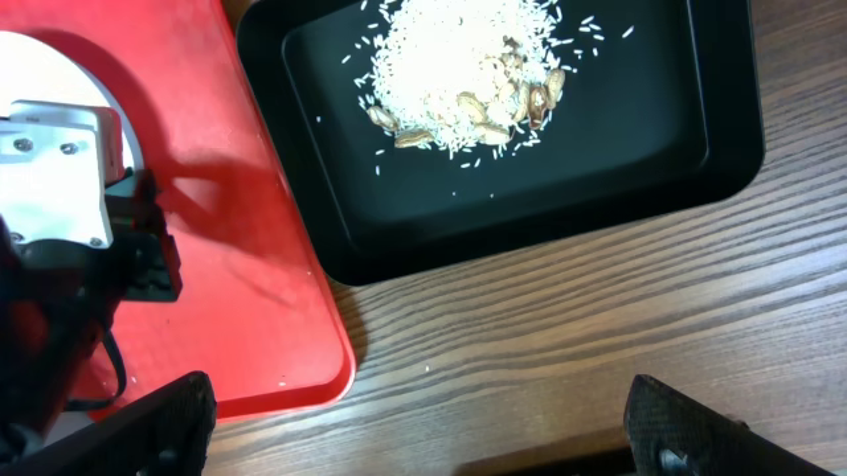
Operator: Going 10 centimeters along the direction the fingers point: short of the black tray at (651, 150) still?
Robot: yes
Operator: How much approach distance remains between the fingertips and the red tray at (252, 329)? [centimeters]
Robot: Around 22.8 centimeters to go.
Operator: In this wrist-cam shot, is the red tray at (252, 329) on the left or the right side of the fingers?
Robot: Left, as far as I can tell.
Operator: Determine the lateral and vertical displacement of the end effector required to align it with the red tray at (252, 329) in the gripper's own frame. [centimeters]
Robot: The gripper should go 14.5 centimeters to the left and 15.4 centimeters down.
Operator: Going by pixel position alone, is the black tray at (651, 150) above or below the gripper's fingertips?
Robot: The black tray at (651, 150) appears above the gripper's fingertips in the photo.
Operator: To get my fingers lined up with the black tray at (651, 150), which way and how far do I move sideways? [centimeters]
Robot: Maybe 14.6 centimeters to the right.
